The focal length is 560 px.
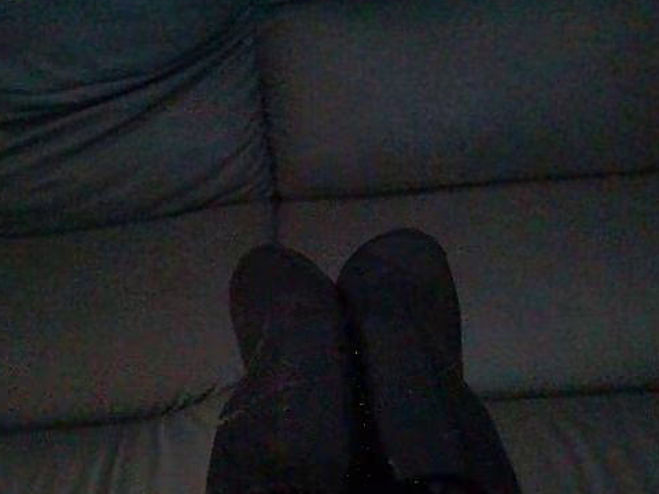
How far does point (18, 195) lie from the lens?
618 millimetres

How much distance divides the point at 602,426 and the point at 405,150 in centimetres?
35.4

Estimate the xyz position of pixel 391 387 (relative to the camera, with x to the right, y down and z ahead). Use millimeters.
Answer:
(7, 16, 63)

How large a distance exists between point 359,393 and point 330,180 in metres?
0.613

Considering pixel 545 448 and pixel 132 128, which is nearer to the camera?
pixel 545 448

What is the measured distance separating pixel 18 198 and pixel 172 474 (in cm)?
39.5

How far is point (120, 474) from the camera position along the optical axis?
1.315 ft

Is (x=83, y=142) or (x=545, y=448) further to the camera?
(x=83, y=142)

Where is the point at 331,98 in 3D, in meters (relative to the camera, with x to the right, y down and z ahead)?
(0.002, -0.168, 0.644)

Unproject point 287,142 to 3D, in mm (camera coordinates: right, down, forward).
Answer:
(-50, -123, 669)

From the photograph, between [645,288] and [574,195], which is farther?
[574,195]

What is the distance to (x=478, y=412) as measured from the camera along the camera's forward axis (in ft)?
0.212

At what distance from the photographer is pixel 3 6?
0.543 meters

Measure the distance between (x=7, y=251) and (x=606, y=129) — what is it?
0.687 m

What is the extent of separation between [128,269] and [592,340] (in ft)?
1.471

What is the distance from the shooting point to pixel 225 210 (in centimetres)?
66.8

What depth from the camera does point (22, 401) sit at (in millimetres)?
472

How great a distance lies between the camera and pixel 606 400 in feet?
1.423

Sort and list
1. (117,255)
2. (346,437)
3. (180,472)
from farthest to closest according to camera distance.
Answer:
(117,255) → (180,472) → (346,437)

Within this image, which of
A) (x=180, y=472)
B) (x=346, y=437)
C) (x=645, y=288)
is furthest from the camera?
(x=645, y=288)

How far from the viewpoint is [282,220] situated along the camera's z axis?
2.154 ft

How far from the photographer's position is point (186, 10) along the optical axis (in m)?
0.594
